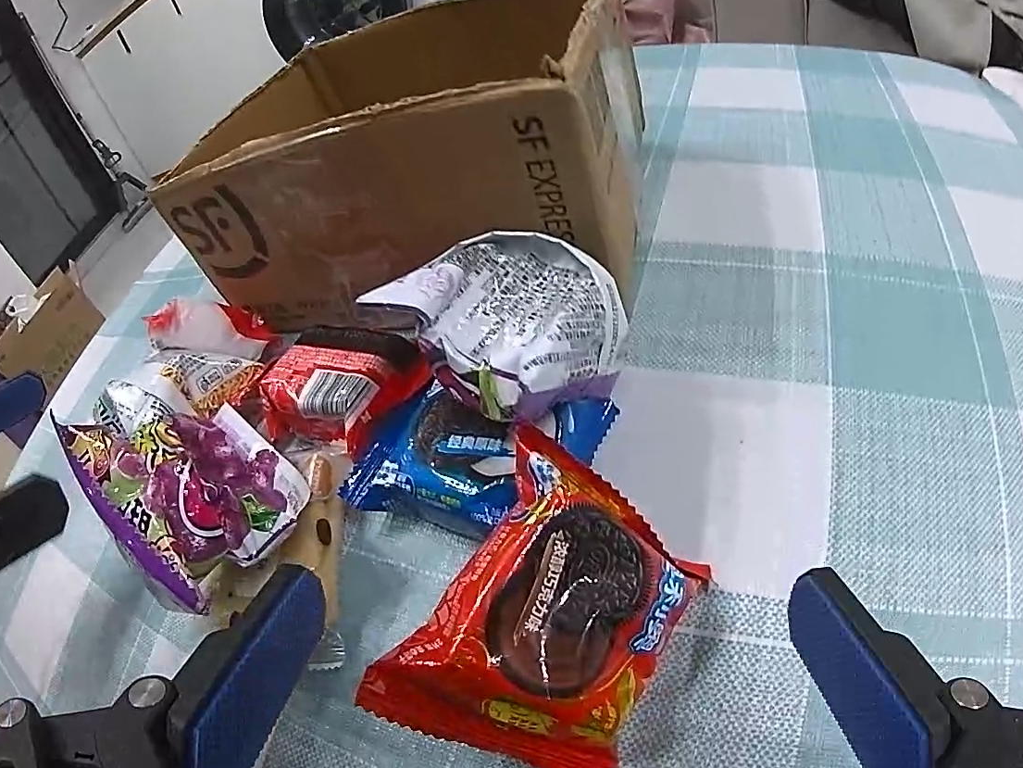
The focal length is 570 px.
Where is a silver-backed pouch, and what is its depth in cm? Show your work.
Location: (529, 313)
Edges: (450, 390), (564, 241)
Size in the image = sqrt((564 - 450)^2 + (390 - 241)^2) = 188 px
Real size ≈ 5.7 cm
Distance from the camera = focal length * real size / size in the image = 570 * 5.7 / 188 = 17.3 cm
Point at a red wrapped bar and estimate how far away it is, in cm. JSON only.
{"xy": [334, 378], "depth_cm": 21.0}
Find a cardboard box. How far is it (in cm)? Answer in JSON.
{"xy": [390, 183], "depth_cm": 18.7}
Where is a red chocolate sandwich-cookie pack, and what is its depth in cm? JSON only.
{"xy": [556, 610], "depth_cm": 13.1}
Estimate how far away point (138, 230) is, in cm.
208.8
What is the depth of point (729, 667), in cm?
14.8
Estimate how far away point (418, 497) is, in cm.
18.0
